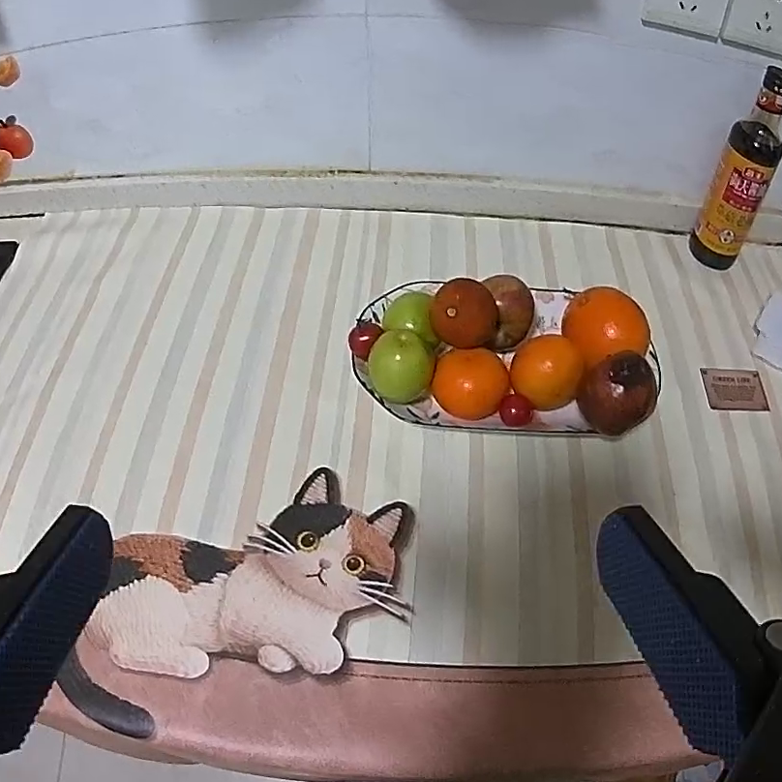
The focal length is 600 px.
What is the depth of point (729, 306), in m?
0.57
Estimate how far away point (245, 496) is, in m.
0.46
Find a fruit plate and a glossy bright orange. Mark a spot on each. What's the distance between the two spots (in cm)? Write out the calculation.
Fruit plate: pixel (565, 419), depth ≈ 47.3 cm
Glossy bright orange: pixel (549, 366), depth ≈ 44.8 cm
Difference across the image ≈ 5.2 cm
Depth difference = 47.3 - 44.8 = 2.5 cm
Total distance = √(difference across the image² + depth difference²) = √(5.2² + 2.5²) = 5.8 cm
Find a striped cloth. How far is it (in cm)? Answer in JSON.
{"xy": [156, 366], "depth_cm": 53.9}
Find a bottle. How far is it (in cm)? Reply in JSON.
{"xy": [753, 152], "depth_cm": 48.4}
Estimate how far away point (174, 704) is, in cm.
34.9
